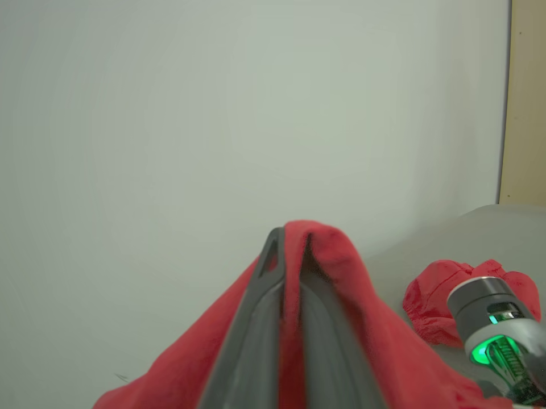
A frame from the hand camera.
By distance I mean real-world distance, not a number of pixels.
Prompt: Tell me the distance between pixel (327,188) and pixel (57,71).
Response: 0.738 meters.

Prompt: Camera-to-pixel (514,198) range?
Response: 1.300 meters.

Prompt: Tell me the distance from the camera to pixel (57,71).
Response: 0.551 meters.

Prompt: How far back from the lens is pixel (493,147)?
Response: 1.475 meters.

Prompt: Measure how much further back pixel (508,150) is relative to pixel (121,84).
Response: 0.686 meters.

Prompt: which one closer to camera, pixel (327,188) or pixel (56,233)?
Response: Pixel (56,233).

